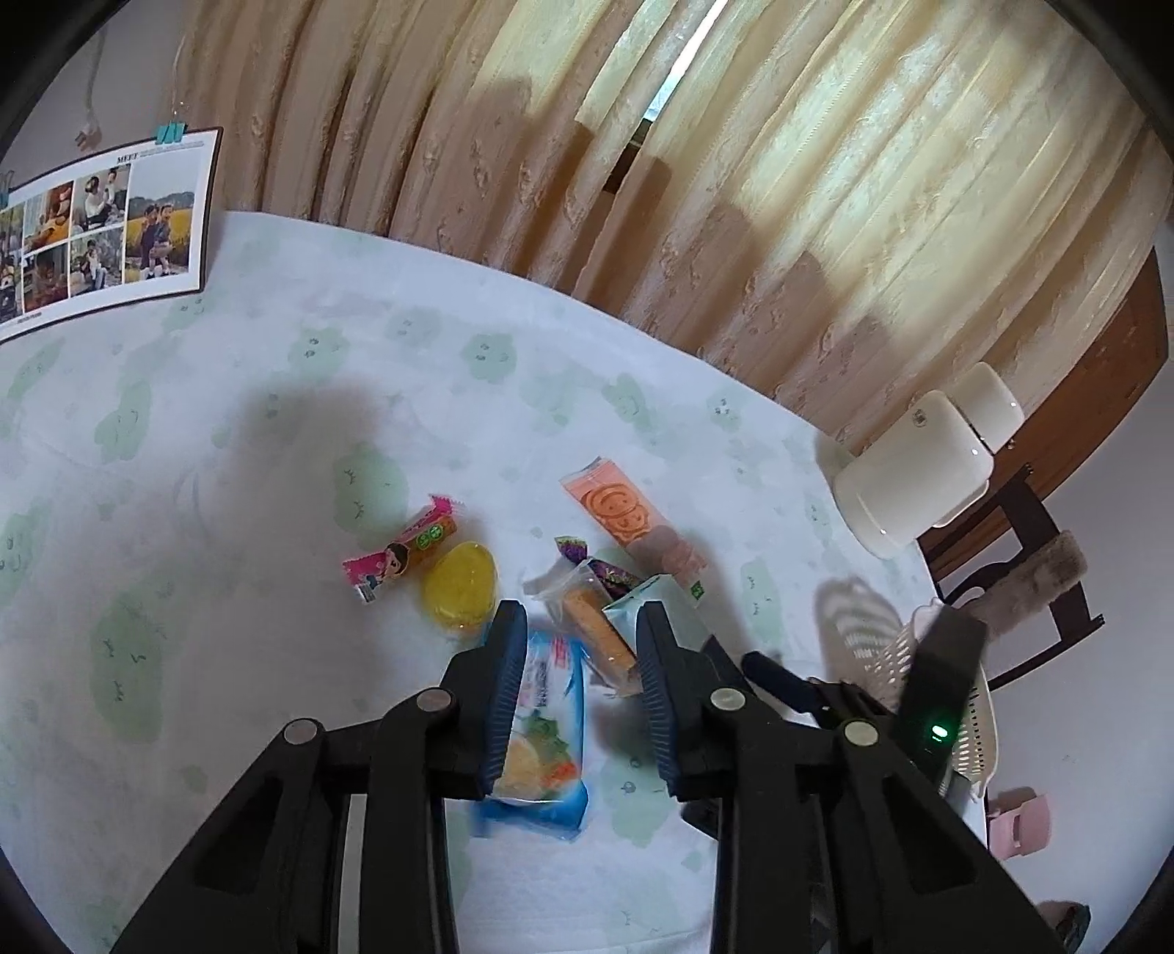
max dimension of the orange packet at column 605, row 492: 4.5 in
the blue packet at column 556, row 680 depth estimate: 7.8 in
nearer the camera, the white thermos jug or the orange packet at column 605, row 492: the orange packet
